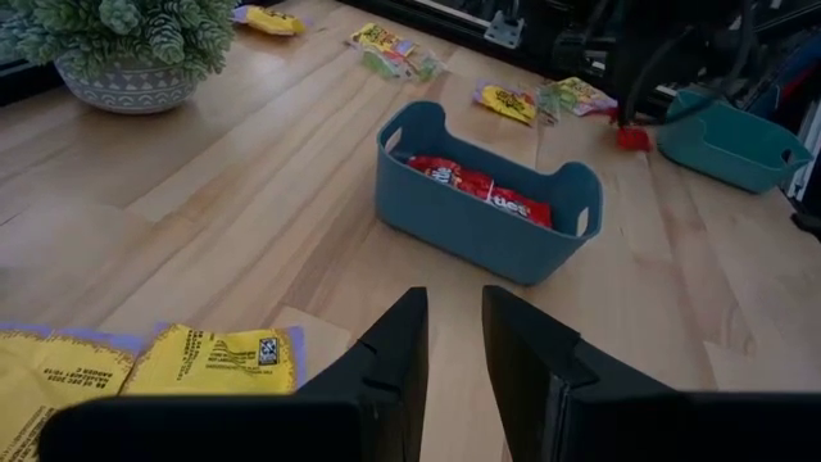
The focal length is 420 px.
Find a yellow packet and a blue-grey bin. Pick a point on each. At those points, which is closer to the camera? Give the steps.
Yellow packet: at (198, 361), depth: about 18.8 cm
Blue-grey bin: at (485, 235), depth: about 26.8 cm
Compare the depths: 18.8 < 26.8
Answer: yellow packet
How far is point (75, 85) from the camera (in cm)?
28.4
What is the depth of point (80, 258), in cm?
22.1
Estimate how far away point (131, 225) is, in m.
0.244
